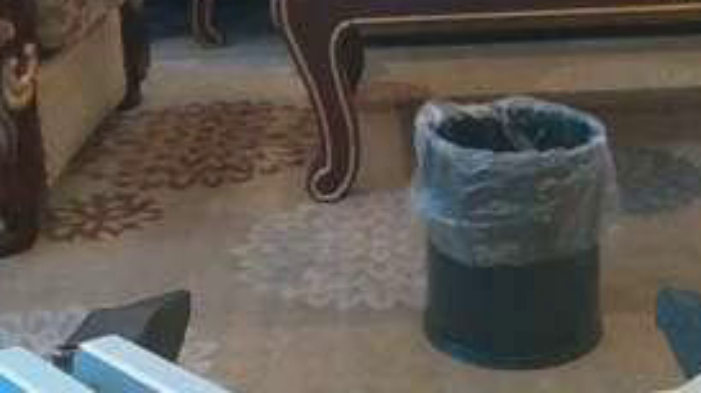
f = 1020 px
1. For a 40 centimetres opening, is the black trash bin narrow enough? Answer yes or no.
yes
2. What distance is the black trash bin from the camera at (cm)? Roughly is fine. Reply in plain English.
From where the picture was taken, the black trash bin is about 114 centimetres away.
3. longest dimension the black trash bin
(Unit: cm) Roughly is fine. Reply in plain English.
The longest measurement of the black trash bin is around 35 centimetres.
